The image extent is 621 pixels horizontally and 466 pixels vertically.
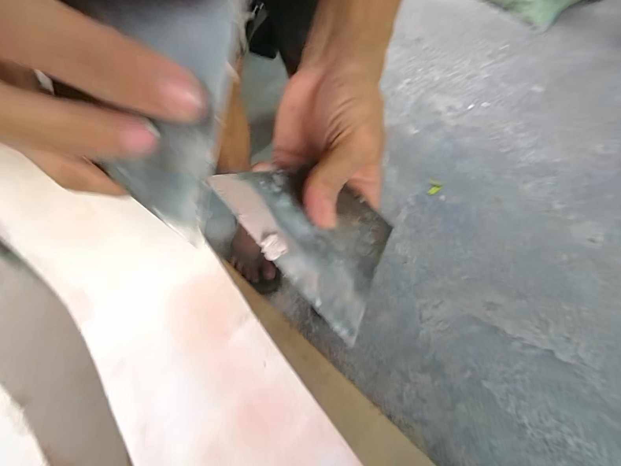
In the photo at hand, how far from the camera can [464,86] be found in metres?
1.30

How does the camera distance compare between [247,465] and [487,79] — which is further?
[487,79]

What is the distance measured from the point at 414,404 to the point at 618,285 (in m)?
0.70

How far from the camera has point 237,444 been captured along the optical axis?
21.3cm

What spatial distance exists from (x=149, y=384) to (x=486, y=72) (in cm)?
177.5

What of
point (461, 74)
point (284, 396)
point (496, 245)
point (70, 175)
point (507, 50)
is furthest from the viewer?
point (507, 50)

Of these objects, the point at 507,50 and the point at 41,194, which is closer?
the point at 41,194

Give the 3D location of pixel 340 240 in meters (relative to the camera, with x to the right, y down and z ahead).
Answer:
(0.019, 0.005, 0.173)

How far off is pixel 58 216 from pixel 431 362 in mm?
729

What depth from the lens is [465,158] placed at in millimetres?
1057

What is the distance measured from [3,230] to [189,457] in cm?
22.4

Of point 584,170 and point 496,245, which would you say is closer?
point 496,245

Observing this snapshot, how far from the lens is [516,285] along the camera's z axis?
0.77m

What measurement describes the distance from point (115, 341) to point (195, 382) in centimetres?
8.1

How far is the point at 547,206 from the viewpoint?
2.984 ft

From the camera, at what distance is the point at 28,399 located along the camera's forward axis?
0.34 metres

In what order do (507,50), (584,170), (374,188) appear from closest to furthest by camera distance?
(374,188)
(584,170)
(507,50)

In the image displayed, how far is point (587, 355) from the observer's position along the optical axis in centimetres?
64.9

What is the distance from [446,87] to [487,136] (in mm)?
327

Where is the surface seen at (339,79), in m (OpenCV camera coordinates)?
(0.018, -0.097, 0.173)

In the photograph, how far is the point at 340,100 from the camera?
165 mm

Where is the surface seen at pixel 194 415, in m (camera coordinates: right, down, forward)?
(-0.094, 0.148, 0.223)

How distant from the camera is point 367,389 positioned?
0.61m
